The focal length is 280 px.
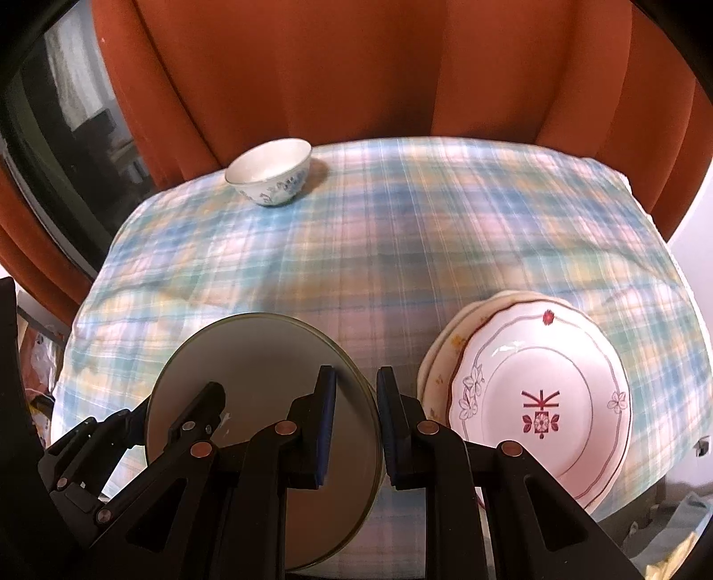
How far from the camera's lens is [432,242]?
308 mm

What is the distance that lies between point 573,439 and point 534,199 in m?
0.349

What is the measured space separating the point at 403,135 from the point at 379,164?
4.23 inches

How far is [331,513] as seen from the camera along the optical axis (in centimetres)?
8.8

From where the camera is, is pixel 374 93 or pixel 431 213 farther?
pixel 374 93

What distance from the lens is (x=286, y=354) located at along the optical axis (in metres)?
0.128

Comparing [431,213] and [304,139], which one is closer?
[431,213]

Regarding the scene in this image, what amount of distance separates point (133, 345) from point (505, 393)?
42.3 cm

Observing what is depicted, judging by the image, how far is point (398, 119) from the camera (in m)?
0.413

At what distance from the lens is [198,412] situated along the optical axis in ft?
0.370

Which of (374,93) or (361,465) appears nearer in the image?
(361,465)

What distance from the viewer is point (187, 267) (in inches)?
13.17

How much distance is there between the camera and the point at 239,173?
34.6cm

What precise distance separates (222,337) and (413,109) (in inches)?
19.00

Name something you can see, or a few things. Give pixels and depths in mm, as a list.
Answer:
- blue plaid tablecloth (401, 246): 310 mm

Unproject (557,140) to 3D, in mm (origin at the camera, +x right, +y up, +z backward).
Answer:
(423, 344, -376)

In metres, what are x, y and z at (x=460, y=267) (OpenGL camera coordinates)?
(0.116, 0.041, -0.285)

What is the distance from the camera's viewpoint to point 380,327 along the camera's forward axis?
0.259 m
